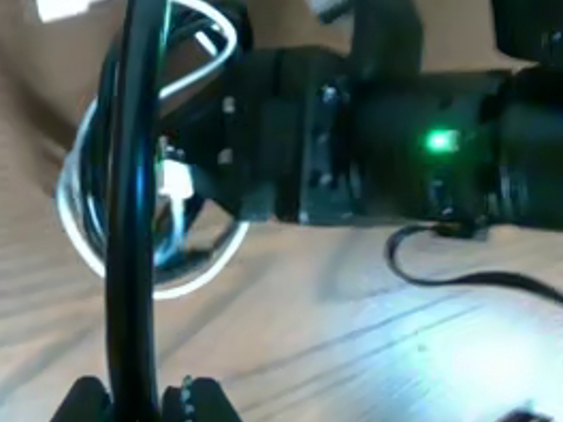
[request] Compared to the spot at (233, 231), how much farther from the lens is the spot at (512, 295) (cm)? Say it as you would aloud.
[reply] twenty-two centimetres
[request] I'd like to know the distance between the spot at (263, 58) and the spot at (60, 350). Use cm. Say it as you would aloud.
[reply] sixteen centimetres
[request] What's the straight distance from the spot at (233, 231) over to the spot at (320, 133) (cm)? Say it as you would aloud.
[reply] thirteen centimetres
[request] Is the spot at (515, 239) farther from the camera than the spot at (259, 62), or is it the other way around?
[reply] the spot at (515, 239)
